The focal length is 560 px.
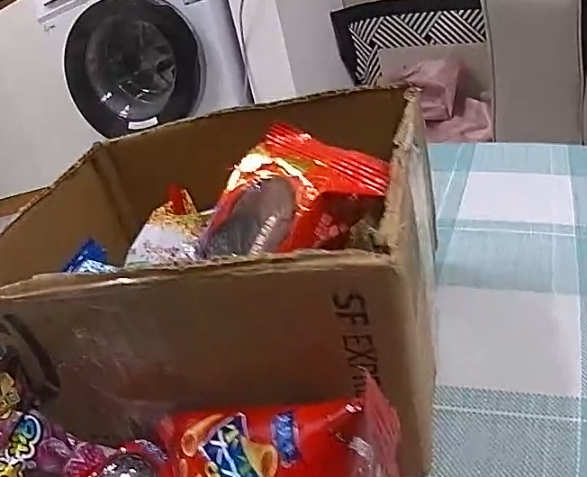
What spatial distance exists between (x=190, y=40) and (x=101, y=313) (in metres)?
1.714

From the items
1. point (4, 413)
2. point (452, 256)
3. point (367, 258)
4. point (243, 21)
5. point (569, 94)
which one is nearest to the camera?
point (367, 258)

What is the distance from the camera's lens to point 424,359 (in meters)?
0.207

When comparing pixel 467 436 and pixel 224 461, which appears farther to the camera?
pixel 467 436

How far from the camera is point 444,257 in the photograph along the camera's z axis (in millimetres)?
374

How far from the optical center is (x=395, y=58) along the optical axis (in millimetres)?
2157

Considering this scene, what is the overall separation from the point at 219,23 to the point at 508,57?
2.973 feet

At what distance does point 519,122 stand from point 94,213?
1225mm

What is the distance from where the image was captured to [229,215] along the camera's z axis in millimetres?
235

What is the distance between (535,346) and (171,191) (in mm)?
256

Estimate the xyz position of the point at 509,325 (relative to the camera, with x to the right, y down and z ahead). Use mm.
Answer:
(124, 47, 300)

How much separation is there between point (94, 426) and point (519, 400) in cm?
21.7

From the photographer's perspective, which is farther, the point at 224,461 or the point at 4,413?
the point at 4,413

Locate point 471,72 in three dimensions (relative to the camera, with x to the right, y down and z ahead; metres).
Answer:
(0.668, -0.693, 2.061)

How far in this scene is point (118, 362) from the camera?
0.222 m

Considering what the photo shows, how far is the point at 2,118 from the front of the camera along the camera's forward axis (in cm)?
226.2

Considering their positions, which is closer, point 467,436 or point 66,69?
point 467,436

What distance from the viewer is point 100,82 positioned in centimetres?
192.7

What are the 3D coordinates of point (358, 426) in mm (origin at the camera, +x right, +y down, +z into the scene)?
(19, 54, 153)

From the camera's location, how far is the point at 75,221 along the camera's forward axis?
0.358m

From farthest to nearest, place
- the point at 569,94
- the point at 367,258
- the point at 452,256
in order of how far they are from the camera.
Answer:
the point at 569,94, the point at 452,256, the point at 367,258

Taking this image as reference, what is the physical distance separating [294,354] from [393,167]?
0.082 meters

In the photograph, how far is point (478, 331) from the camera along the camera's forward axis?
302 millimetres
